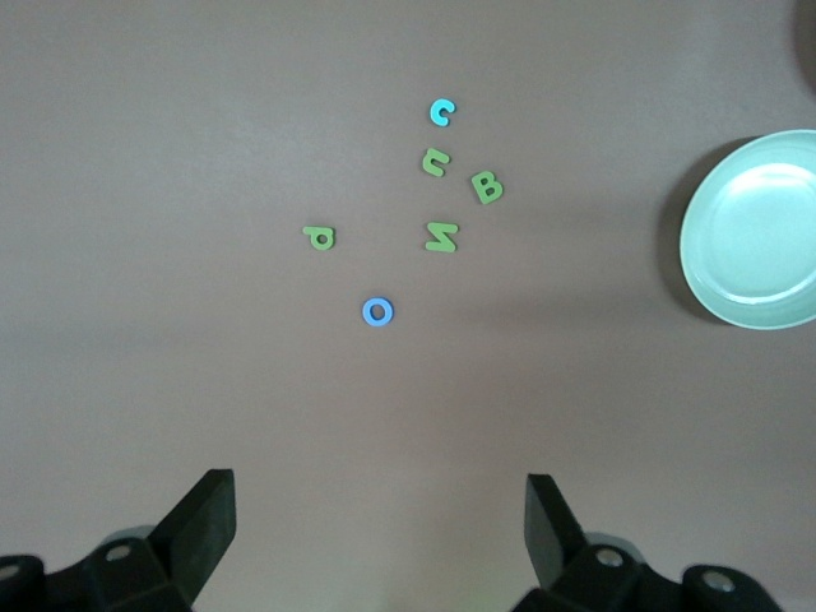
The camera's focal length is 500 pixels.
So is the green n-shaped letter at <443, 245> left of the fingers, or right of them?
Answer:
right
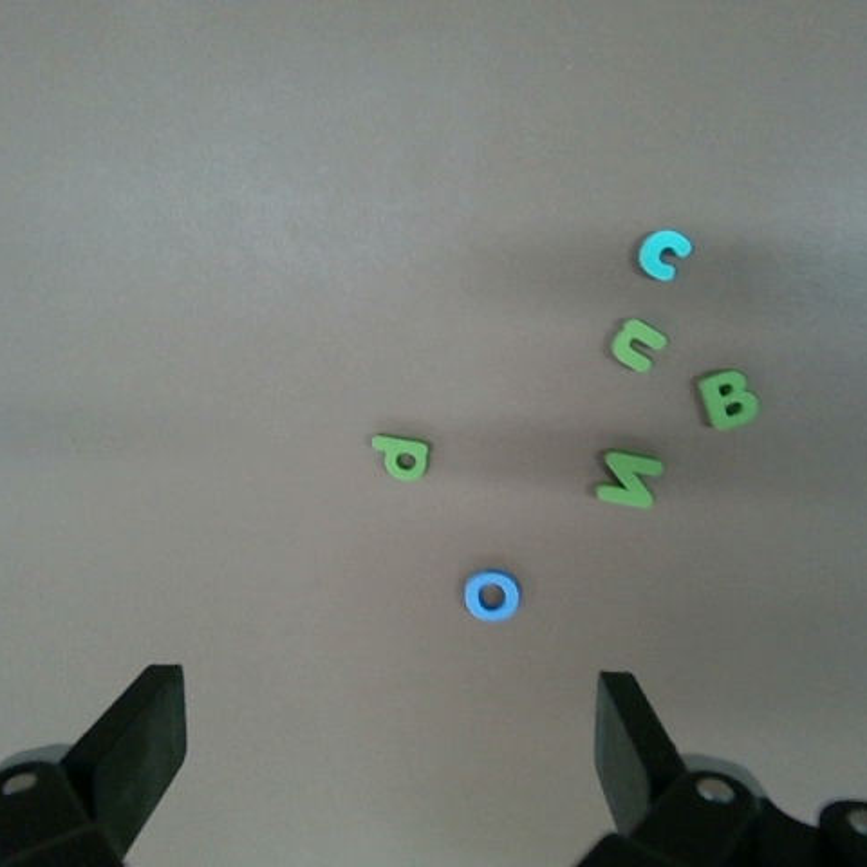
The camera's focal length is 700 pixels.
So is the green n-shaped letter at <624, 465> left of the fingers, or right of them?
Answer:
right
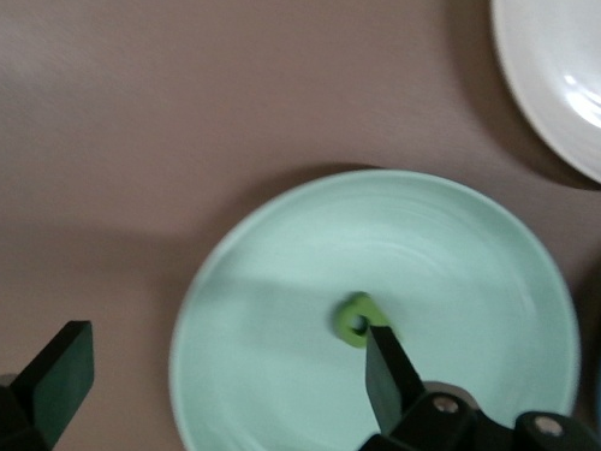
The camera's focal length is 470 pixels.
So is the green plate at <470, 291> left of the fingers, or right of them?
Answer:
right
